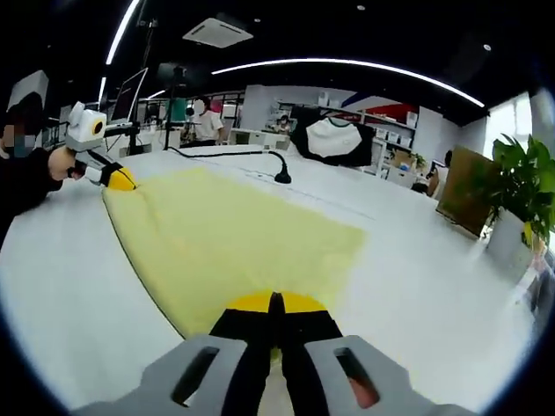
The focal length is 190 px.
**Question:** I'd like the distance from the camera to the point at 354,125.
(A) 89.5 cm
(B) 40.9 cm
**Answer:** A

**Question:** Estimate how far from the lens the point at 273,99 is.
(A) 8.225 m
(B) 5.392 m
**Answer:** B

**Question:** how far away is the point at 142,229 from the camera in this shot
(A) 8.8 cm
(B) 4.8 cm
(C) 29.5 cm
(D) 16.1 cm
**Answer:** D

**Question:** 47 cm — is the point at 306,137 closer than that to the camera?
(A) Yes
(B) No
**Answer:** B

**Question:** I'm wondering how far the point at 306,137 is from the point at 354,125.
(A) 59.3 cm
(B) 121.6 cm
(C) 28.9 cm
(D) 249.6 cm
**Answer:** C

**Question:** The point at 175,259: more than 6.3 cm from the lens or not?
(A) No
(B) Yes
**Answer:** B

